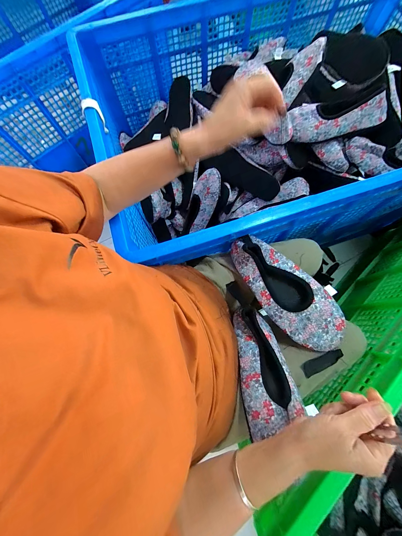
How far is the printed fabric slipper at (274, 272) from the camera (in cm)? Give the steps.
Edges: (238, 239), (338, 347)
Physical size parallel to the image plane ≈ 27.8 cm
Size in the image = √((338 - 238)² + (347 - 239)²) = 147 px
Focal length ≈ 210 px
Distance from the camera = focal length × physical size / size in the image = 210 × 27.8 / 147 = 39.7 cm
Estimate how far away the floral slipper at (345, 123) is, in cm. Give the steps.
Edges: (292, 127), (387, 105)
Physical size parallel to the image plane ≈ 25.2 cm
Size in the image = √((387 - 292)² + (127 - 105)²) = 98 px
Distance from the camera = focal length × physical size / size in the image = 210 × 25.2 / 98 = 54.0 cm
